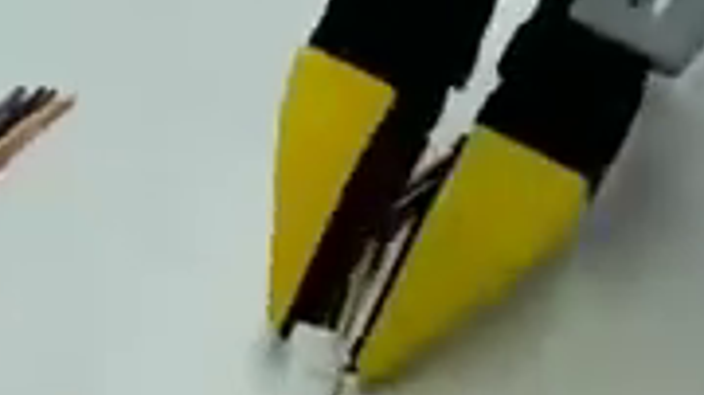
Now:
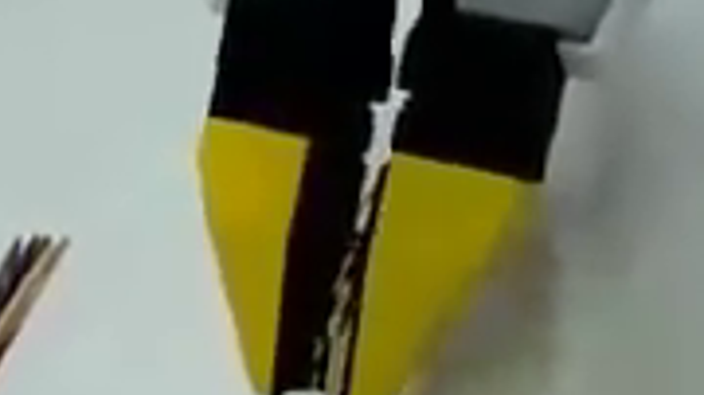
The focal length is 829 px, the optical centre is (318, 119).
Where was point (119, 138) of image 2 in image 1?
[152, 26]
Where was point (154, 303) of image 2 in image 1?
[152, 183]
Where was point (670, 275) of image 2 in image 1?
[680, 301]
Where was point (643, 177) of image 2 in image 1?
[669, 207]
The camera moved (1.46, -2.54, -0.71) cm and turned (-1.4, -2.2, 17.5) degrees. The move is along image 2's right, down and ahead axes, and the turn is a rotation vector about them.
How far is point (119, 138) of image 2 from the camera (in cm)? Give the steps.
In image 1: (152, 26)
Lens distortion: small
With the camera's turn undone = (152, 26) rotated by (1.4, 2.2, -17.5) degrees = (161, 56)
Shift in y = 56 - 138 = -82 px
Pixels from centre = 56 - 119 = -63 px
Depth = (focal length · move down - pixels from centre · move ahead) / shift = (829 · (-2.54) - (-63) · (-0.71)) / (-82) = (-2105.66 - 44.73) / (-82) = -2150.39 / (-82) = 26.2 cm
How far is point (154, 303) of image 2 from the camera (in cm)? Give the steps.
In image 1: (152, 183)
Lens distortion: small
With the camera's turn undone = (152, 183) rotated by (1.4, 2.2, -17.5) degrees = (208, 204)
Shift in y = 204 - 303 = -99 px
Pixels from centre = 204 - 119 = 85 px
Depth = (focal length · move down - pixels from centre · move ahead) / shift = (829 · (-2.54) - 85 · (-0.71)) / (-99) = (-2105.66 - (-60.35)) / (-99) = -2045.31 / (-99) = 20.7 cm
